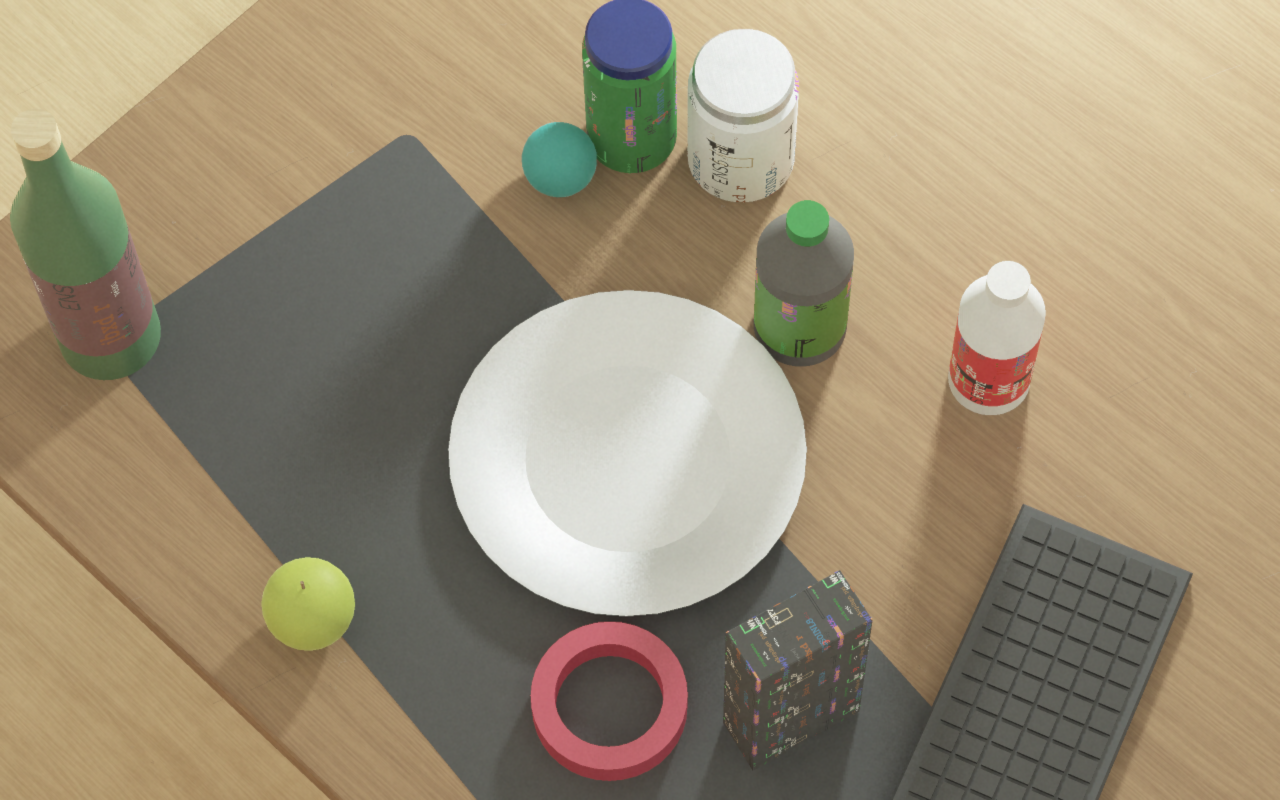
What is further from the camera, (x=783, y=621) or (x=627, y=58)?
(x=627, y=58)

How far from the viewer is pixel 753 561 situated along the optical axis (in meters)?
2.225

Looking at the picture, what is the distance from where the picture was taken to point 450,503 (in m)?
2.269

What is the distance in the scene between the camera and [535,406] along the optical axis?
2.295m

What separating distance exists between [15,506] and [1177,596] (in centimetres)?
120.4

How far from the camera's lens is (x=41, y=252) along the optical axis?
2.145 metres

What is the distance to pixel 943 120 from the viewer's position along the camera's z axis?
94.55 inches

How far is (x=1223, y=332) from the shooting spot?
232.0cm

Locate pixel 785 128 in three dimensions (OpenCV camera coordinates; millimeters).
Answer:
(107, -199, 2295)

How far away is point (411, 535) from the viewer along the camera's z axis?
225.8 centimetres

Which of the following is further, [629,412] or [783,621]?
[629,412]

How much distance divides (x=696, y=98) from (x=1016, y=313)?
0.290 metres

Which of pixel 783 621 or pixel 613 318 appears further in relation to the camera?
pixel 613 318

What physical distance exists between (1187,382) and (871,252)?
25.4cm

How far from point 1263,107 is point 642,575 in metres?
0.615

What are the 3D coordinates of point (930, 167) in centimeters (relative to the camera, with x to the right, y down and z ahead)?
(22.1, -17.7, 238.4)

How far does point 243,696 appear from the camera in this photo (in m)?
2.207
